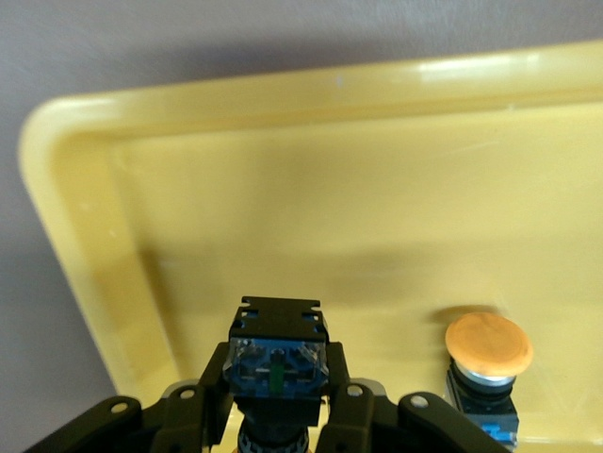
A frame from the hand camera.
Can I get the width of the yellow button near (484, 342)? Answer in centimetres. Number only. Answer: 3.9
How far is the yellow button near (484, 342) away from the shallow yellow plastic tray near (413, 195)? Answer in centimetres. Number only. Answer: 8.1
